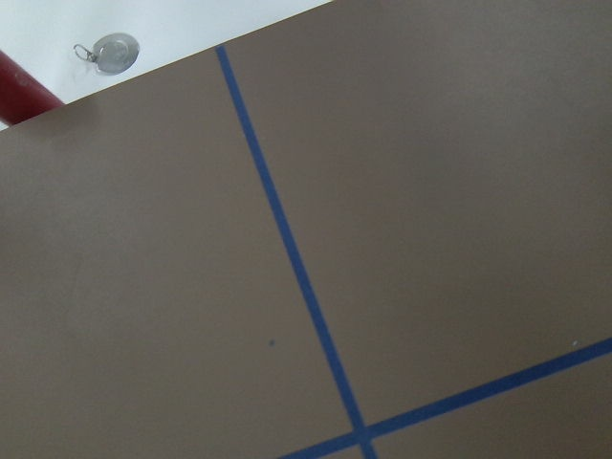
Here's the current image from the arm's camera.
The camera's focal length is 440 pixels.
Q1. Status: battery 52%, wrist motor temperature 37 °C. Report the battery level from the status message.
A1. 52%

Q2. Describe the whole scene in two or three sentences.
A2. A brownish flat surface fills most of the view, marked with two blue lines that cross near the bottom. Beyond its edge, at the upper left, is a white area with a small silvery disc that has a loop attached. Part of a red object also pokes in at the left edge.

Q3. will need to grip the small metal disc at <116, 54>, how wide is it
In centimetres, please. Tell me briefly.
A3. Probably around 7.0 cm.

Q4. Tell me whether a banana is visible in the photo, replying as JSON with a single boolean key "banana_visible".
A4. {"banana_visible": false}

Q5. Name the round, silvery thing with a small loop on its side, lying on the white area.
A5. A small metal disc, like a tag or pendant

